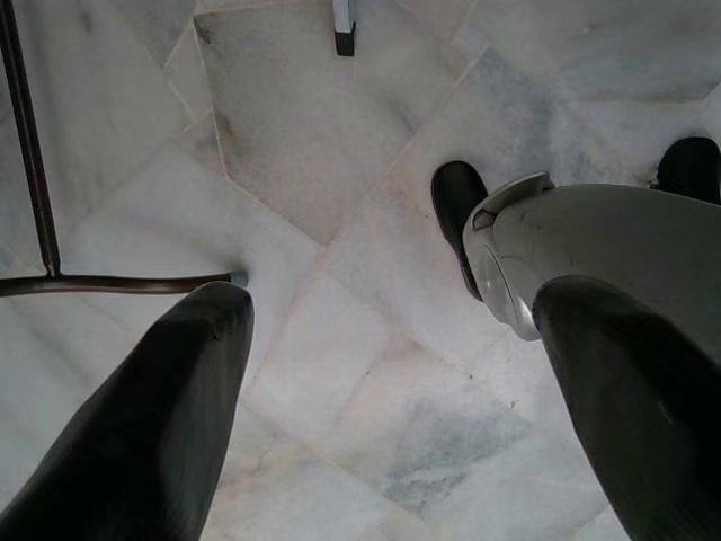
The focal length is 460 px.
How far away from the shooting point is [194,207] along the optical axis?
0.66 m

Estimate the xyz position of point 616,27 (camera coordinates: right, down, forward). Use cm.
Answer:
(30.9, -29.5, 55.5)

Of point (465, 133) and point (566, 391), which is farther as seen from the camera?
point (465, 133)

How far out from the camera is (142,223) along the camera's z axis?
2.192 ft

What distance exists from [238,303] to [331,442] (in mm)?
687

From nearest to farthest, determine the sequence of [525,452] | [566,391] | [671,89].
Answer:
[566,391], [671,89], [525,452]

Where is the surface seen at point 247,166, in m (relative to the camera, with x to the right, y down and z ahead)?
(-0.164, -0.142, 0.634)

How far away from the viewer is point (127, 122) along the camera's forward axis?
63.6cm

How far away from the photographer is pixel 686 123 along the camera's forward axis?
573 millimetres

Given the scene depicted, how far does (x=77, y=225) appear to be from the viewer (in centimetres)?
68.1

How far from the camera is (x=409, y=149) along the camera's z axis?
61.0 centimetres

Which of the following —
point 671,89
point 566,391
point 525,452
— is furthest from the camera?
point 525,452

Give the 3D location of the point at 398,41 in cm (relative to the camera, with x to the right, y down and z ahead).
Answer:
(4.3, -29.0, 58.0)

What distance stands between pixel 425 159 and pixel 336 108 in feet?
0.45

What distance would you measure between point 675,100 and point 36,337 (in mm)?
995

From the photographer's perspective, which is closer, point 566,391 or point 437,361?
point 566,391

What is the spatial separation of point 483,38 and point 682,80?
0.823 ft

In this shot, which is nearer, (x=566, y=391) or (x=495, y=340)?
(x=566, y=391)

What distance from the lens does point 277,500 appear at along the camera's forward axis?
0.76 metres

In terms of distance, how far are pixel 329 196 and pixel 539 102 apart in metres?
0.30

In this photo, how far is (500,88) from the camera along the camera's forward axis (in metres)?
0.58

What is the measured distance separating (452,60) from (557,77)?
134 millimetres

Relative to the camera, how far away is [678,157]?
1.890 feet
